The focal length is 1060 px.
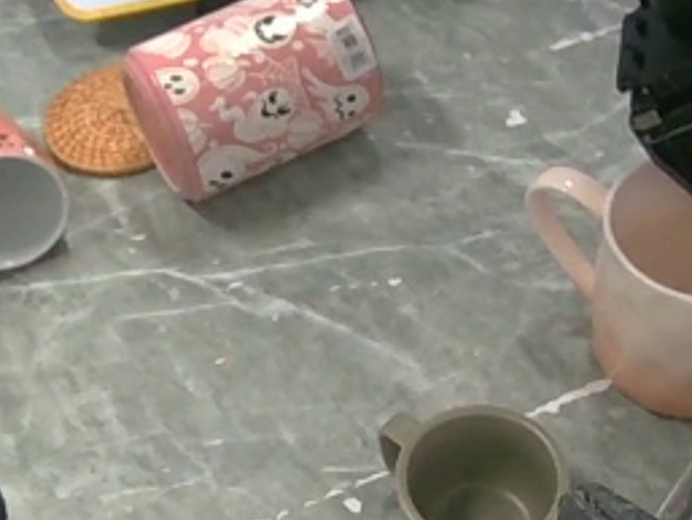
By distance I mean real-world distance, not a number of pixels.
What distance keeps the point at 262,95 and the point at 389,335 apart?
0.450 ft

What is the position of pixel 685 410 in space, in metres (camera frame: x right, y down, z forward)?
(0.150, 0.067, 0.467)

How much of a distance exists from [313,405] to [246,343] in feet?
0.172

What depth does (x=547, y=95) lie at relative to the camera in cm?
62.5

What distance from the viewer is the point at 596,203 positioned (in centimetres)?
46.3

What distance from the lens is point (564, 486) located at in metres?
0.404

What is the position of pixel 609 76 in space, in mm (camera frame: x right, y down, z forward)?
(153, -105, 632)

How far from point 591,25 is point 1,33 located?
382mm

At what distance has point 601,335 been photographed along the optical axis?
0.477m

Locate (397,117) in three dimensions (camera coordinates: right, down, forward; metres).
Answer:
(0.029, -0.081, 0.626)

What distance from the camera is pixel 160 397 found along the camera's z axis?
509 mm

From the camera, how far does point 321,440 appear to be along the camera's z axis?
1.589ft

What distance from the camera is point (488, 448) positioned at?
1.421 feet

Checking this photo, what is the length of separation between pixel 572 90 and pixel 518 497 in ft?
0.910

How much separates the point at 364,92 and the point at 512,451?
224 millimetres

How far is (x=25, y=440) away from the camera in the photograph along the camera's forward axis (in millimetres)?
499

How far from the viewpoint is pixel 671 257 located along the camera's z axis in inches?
18.85
